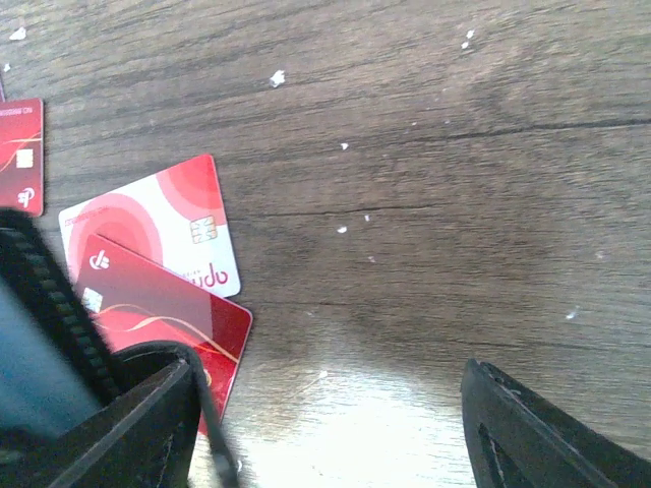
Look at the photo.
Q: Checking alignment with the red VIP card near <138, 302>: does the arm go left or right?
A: Left.
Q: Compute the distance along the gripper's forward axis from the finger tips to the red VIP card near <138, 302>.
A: ~6.3 centimeters.
